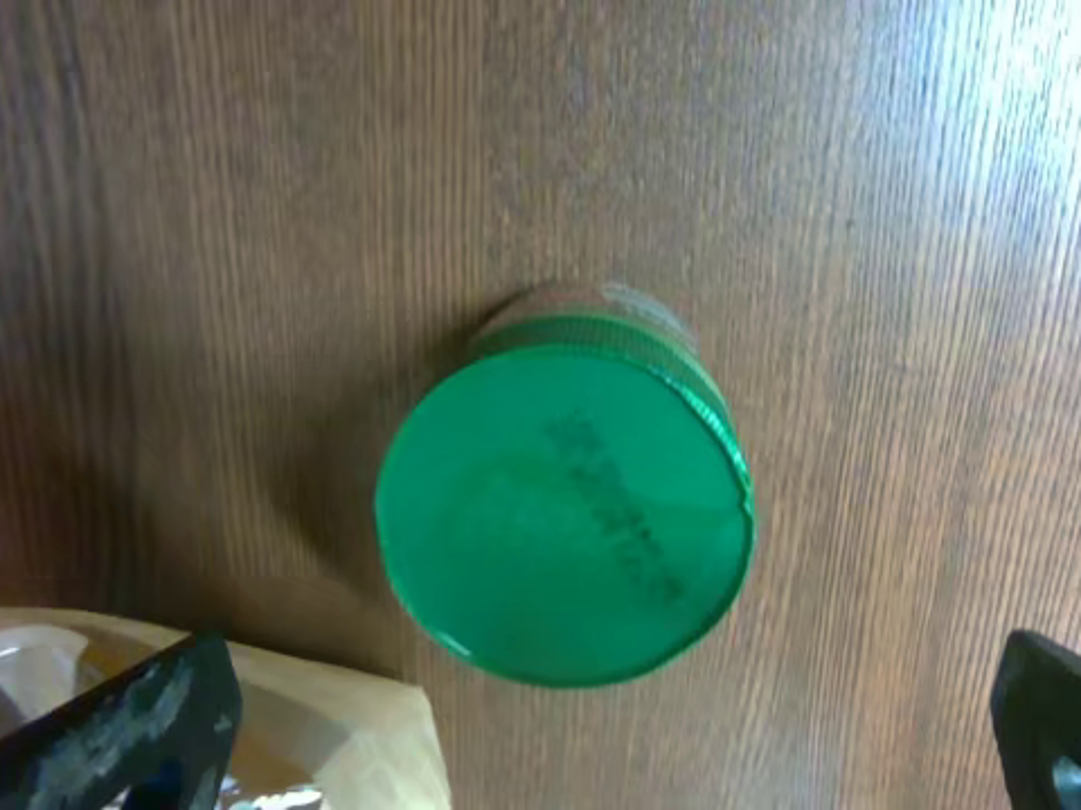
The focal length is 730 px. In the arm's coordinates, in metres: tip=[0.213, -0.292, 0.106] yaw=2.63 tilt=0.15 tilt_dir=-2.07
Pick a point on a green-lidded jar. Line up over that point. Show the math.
Green-lidded jar: pixel (566, 496)
Where the gripper would land: (622, 549)
Gap right in the picture ≈ -0.009 m
Gap up in the picture ≈ 0.010 m
Picture right, in the arm's axes = (cos(yaw), sin(yaw)) = (cos(2.63), sin(2.63)) = (-0.872, 0.490)
Picture up, in the arm's axes = (-sin(yaw), cos(yaw)) = (-0.490, -0.872)
Move = gap right × picture right + gap up × picture up = -0.009 × (-0.872, 0.490) + 0.010 × (-0.490, -0.872) = (0.003, -0.013) m
New position = tip + move = (0.213, -0.292) + (0.003, -0.013) = (0.216, -0.305) m
Length of the move = √(0.003² + (-0.013)²) = 0.013 m
Lined up to begin with (within 0.02 m)? 0.013 < 0.02, so yes
